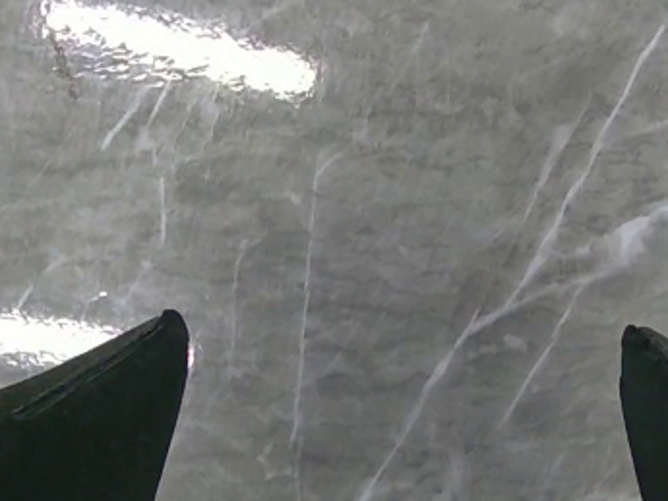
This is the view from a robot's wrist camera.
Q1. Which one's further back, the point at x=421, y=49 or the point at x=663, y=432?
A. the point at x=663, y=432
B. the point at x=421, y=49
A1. B. the point at x=421, y=49

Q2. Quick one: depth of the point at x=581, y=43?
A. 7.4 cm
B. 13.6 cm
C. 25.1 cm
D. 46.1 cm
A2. C. 25.1 cm

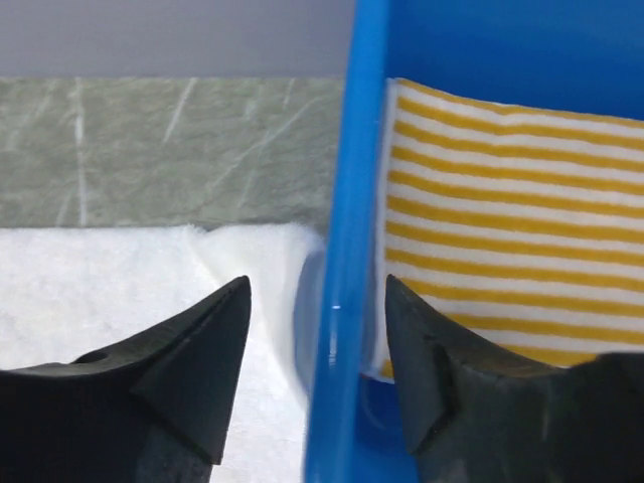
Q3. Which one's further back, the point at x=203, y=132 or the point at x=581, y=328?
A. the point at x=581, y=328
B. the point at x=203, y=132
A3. B. the point at x=203, y=132

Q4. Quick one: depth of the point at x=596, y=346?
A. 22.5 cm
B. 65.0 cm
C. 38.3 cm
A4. A. 22.5 cm

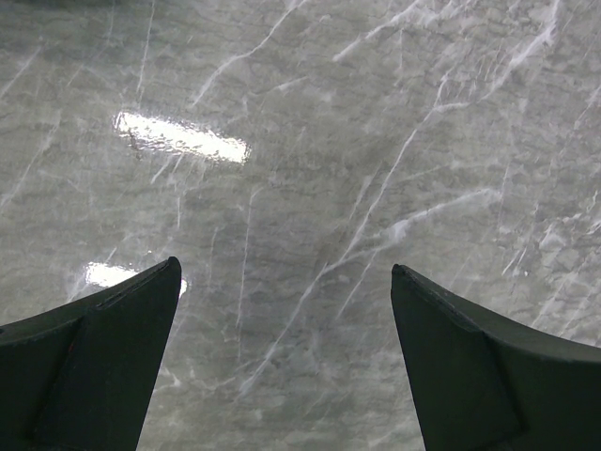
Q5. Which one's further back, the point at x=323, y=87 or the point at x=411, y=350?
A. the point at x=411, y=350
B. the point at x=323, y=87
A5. B. the point at x=323, y=87

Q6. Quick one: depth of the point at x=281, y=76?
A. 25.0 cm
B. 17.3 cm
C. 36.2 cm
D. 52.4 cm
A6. A. 25.0 cm

